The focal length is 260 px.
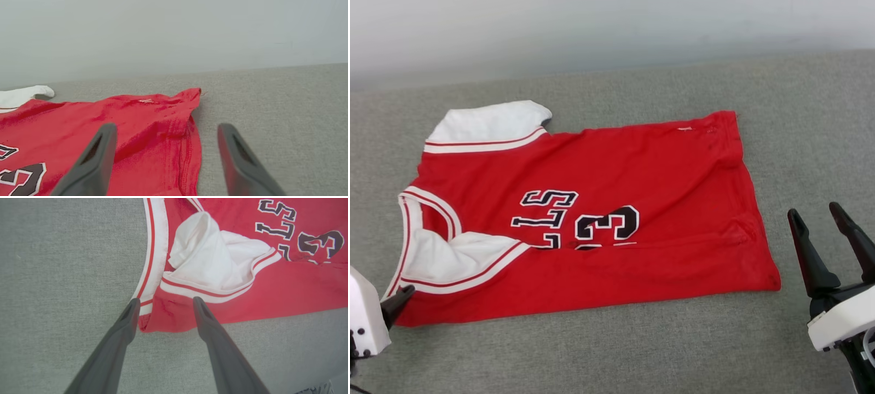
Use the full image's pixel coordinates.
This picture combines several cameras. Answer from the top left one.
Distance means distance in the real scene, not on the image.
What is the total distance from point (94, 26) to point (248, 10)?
13.48 inches

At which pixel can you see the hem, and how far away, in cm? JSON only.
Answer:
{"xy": [191, 181], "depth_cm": 23.1}

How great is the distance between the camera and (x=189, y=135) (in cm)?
28.1

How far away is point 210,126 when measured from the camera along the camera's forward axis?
11.74 inches

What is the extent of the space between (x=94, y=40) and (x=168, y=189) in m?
0.484

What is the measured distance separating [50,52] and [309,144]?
620 millimetres

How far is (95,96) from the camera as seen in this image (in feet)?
1.324

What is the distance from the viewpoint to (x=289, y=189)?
21.7 centimetres

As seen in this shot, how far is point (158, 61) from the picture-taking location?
0.618m

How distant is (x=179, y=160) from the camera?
0.255 metres

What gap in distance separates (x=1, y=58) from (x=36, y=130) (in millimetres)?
471

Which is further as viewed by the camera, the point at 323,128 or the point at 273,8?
the point at 273,8

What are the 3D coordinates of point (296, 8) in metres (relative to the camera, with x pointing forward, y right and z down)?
(0.519, 0.240, -0.176)

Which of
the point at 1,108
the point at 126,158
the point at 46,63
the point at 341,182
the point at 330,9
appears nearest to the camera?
the point at 341,182

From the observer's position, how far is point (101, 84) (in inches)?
17.65

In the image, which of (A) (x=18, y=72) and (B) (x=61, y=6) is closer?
(B) (x=61, y=6)

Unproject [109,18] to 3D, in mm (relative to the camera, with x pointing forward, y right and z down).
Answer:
(579, -146, -179)

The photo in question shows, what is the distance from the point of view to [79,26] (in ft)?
1.961
